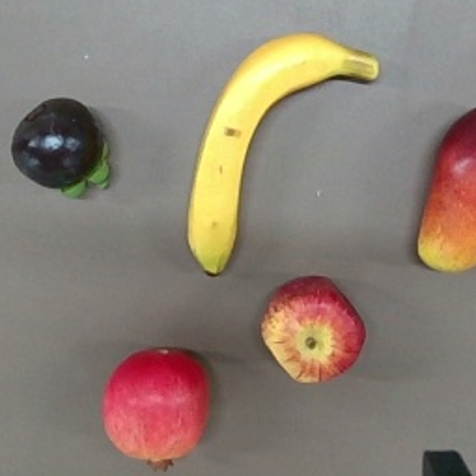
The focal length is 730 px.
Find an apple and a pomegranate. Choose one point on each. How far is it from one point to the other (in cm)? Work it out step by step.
Apple: pixel (314, 329), depth ≈ 48.2 cm
Pomegranate: pixel (155, 394), depth ≈ 48.9 cm
Difference across the image ≈ 11.6 cm
Depth difference = 48.9 - 48.2 = 0.7 cm
Distance = sqrt(difference across the image^2 + depth difference^2) = sqrt(11.6^2 + 0.7^2) = 11.6 cm
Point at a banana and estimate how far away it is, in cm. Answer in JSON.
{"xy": [284, 66], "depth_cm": 47.9}
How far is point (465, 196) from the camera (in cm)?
47.2
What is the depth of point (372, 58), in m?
0.487
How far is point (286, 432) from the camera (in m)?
0.555
